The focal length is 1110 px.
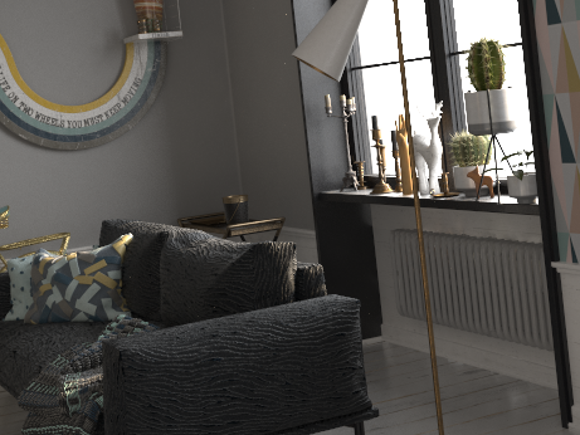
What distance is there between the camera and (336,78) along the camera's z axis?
128 inches

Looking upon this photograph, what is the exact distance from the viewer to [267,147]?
240 inches

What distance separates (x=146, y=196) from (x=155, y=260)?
1597 millimetres

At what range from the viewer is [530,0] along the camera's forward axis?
12.9 feet

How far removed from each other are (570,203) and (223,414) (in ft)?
4.65

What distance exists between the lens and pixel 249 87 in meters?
6.19

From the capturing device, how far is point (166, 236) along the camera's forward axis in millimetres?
4588

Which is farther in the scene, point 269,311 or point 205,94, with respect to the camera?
point 205,94

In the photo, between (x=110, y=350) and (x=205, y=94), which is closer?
(x=110, y=350)

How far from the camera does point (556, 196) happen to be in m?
3.99

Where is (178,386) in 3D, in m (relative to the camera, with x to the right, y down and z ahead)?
(-0.34, 0.51, 3.43)

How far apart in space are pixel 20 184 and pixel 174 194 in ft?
2.87

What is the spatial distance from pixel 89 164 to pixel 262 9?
1270mm

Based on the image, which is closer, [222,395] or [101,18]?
[222,395]

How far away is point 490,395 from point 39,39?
9.95 feet

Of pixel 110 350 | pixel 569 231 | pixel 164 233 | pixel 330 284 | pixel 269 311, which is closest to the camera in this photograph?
pixel 110 350

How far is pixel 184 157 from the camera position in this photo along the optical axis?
6.33 m

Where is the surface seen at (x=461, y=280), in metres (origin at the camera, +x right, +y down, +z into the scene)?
(0.75, 0.27, 4.94)

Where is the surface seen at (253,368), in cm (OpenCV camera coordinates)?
(-12, 47, 355)

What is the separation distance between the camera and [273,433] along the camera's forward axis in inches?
144

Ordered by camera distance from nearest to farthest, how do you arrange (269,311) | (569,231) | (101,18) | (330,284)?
(269,311)
(569,231)
(330,284)
(101,18)

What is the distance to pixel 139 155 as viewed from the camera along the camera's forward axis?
20.4 feet

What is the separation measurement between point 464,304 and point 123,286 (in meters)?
1.49
